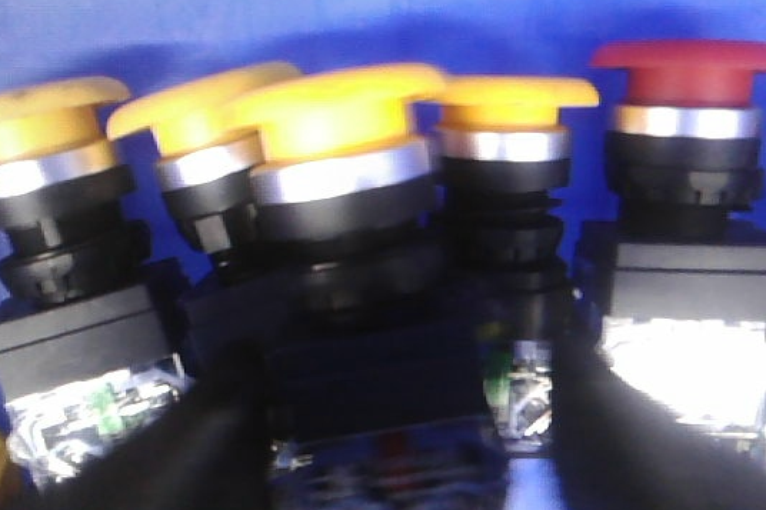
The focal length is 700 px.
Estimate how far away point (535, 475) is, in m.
0.167
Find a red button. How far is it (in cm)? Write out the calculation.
Location: (692, 73)
Endpoints: (695, 39), (695, 106)
Size in pixels = 106 - 39 = 67 px
True size ~ 1.2 cm
Depth = focal length * true size / size in pixels = 700 * 1.2 / 67 = 12.5 cm
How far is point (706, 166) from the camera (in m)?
0.131
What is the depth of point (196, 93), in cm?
11.8
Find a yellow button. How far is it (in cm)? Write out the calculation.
Location: (47, 119)
Endpoints: (31, 88), (45, 155)
Size in pixels = sqrt((45 - 31)**2 + (155 - 88)**2) = 68 px
True size ~ 1.2 cm
Depth = focal length * true size / size in pixels = 700 * 1.2 / 68 = 12.4 cm
